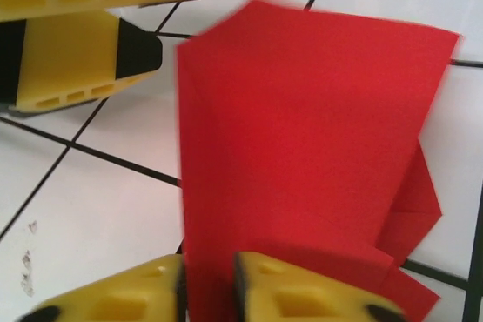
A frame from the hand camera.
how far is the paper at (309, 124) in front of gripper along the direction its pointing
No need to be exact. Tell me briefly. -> Looks like 73 millimetres.
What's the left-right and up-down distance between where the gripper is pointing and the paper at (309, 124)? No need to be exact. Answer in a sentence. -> Slide 44 millimetres to the right and 13 millimetres up.
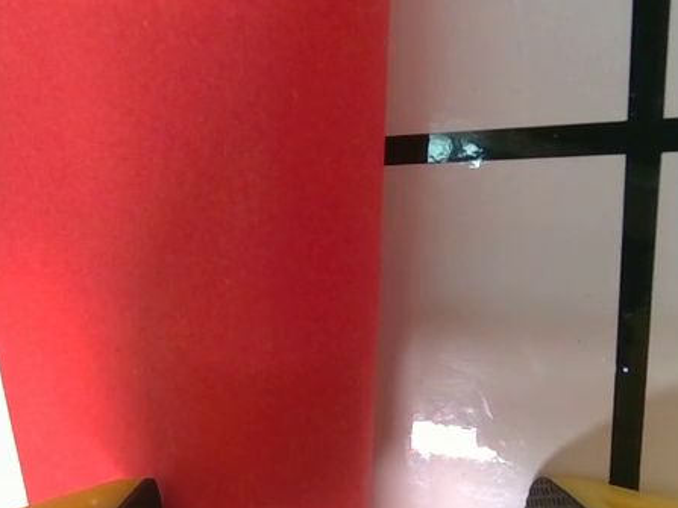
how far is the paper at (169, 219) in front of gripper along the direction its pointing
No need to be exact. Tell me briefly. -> Looks like 15 millimetres.
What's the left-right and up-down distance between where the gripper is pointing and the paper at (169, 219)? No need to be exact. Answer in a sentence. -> Slide 27 millimetres to the left and 42 millimetres up.
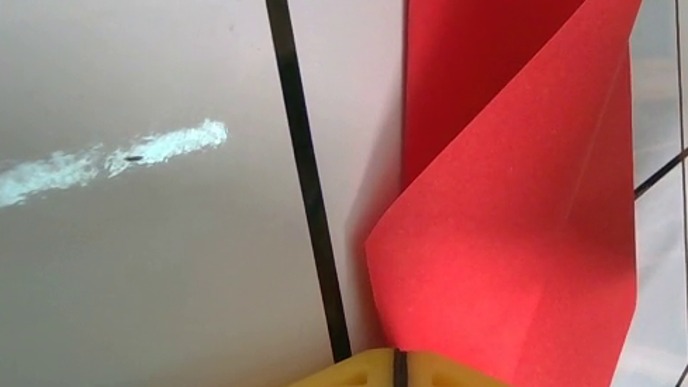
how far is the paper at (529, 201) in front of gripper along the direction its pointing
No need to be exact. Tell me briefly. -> Looks like 34 millimetres.
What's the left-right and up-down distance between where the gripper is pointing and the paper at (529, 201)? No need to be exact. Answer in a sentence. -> Slide 27 millimetres to the right and 15 millimetres up.
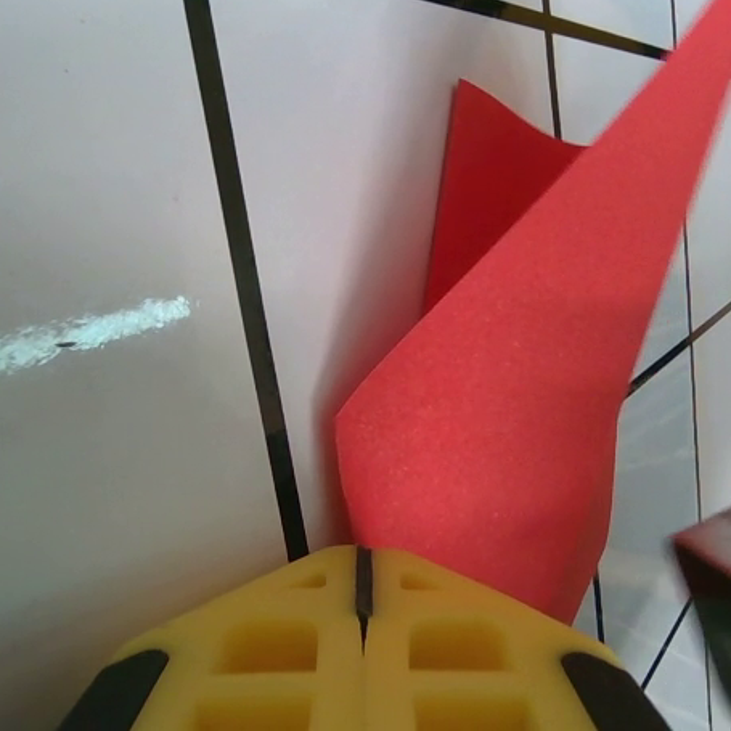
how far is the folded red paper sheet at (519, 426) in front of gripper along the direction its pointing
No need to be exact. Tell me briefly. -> Looks like 21 millimetres.
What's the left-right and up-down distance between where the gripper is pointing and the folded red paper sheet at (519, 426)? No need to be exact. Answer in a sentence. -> Slide 26 millimetres to the right and 14 millimetres up.
